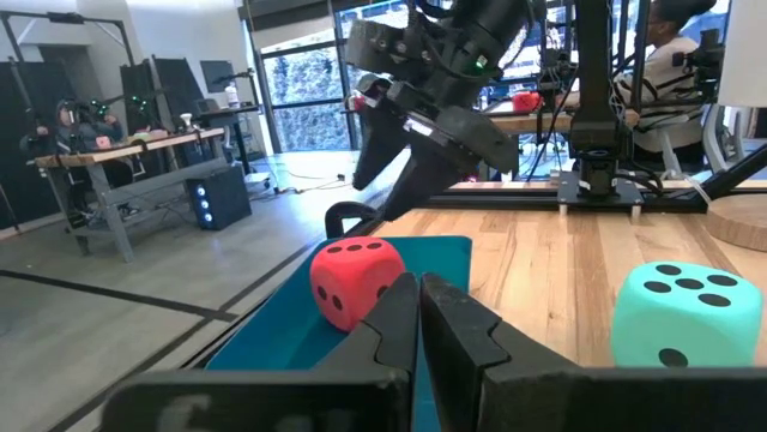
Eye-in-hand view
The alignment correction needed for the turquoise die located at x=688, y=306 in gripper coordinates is 19.6 centimeters right and 9.0 centimeters down.
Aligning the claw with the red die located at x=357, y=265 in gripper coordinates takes 3.9 centimeters left and 12.1 centimeters down.
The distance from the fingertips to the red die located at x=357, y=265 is 28.4 centimeters.
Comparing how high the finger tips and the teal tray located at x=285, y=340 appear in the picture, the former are higher.
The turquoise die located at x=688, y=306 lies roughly 25.2 centimeters from the fingertips.
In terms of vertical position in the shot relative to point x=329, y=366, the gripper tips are further up.
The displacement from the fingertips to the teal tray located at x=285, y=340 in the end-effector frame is 11.2 centimeters left, 19.2 centimeters down and 22.9 centimeters forward.
